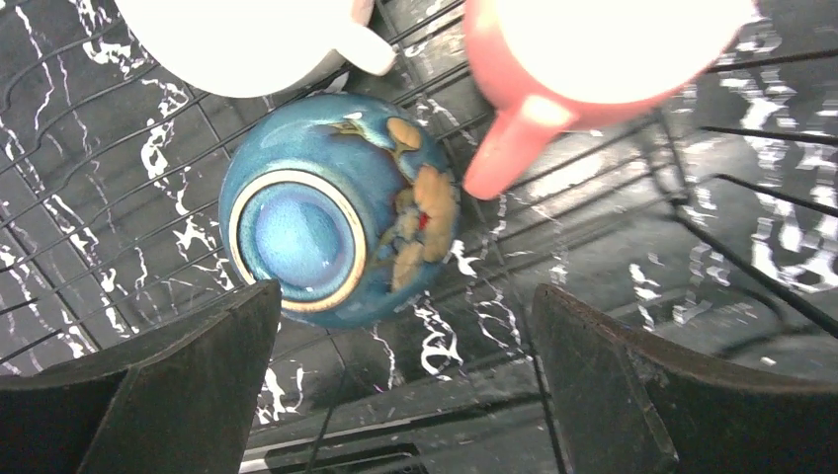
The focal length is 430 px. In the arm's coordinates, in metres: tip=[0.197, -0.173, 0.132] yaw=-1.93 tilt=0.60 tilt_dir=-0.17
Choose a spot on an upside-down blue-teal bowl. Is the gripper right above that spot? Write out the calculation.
Upside-down blue-teal bowl: at (326, 212)
Where the gripper would land: (417, 255)
Gap right in the image ≈ -0.034 m
Gap up in the image ≈ 0.022 m
Image right, in the arm's axes = (cos(yaw), sin(yaw)) = (cos(-1.93), sin(-1.93)) = (-0.352, -0.936)
Image up, in the arm's axes = (-sin(yaw), cos(yaw)) = (0.936, -0.352)
Move = gap right × image right + gap up × image up = -0.034 × (-0.352, -0.936) + 0.022 × (0.936, -0.352) = (0.033, 0.024) m
Target = tip + move = (0.197, -0.173) + (0.033, 0.024) = (0.230, -0.149) m
Distance to move = √(0.033² + 0.024²) = 0.041 m
Lined up (within 0.02 m)? 0.041 ≥ 0.02, so no
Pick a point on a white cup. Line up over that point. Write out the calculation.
White cup: at (237, 39)
Where the gripper would land: (417, 255)
Gap right in the image ≈ -0.074 m
Gap up in the image ≈ 0.089 m
Image right, in the arm's axes = (cos(yaw), sin(yaw)) = (cos(-1.93), sin(-1.93)) = (-0.352, -0.936)
Image up, in the arm's axes = (-sin(yaw), cos(yaw)) = (0.936, -0.352)
Move = gap right × image right + gap up × image up = -0.074 × (-0.352, -0.936) + 0.089 × (0.936, -0.352) = (0.109, 0.038) m
Target = tip + move = (0.197, -0.173) + (0.109, 0.038) = (0.306, -0.135) m
Distance to move = √(0.109² + 0.038²) = 0.115 m
Lined up already (within 0.02 m)? 0.115 ≥ 0.02, so no
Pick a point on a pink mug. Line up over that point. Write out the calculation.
Pink mug: at (593, 59)
Where the gripper would land: (417, 255)
Gap right in the image ≈ 0.050 m
Gap up in the image ≈ 0.072 m
Image right, in the arm's axes = (cos(yaw), sin(yaw)) = (cos(-1.93), sin(-1.93)) = (-0.352, -0.936)
Image up, in the arm's axes = (-sin(yaw), cos(yaw)) = (0.936, -0.352)
Move = gap right × image right + gap up × image up = 0.050 × (-0.352, -0.936) + 0.072 × (0.936, -0.352) = (0.050, -0.072) m
Target = tip + move = (0.197, -0.173) + (0.050, -0.072) = (0.247, -0.245) m
Distance to move = √(0.050² + (-0.072)²) = 0.088 m
Lined up already (within 0.02 m)? 0.088 ≥ 0.02, so no
